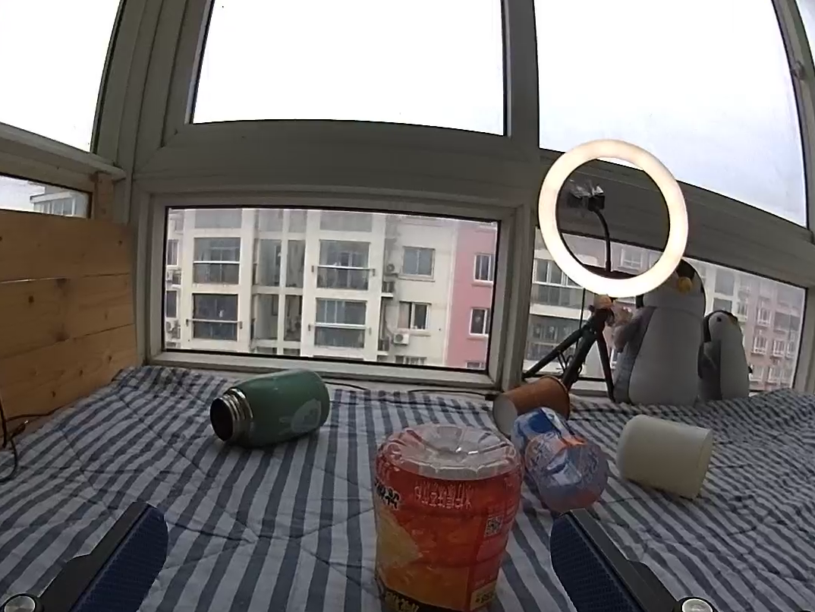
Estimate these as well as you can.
Sweeping across the picture rightward, which of the orange-red plastic cup or the green flask gets touched first?

the green flask

If the orange-red plastic cup had been mistakenly moved to exactly where the green flask is, which way would it need to go back in the image, left or right?

right

If the camera faces along -z, as in OpenGL, which would have the larger z coordinate, the orange-red plastic cup or the green flask?

the orange-red plastic cup

